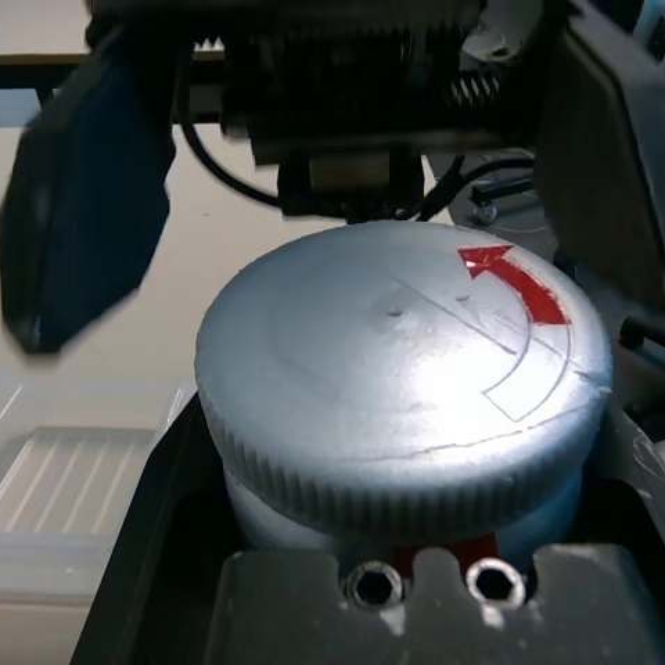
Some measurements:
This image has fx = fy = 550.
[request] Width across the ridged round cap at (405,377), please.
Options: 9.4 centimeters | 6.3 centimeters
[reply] 6.3 centimeters
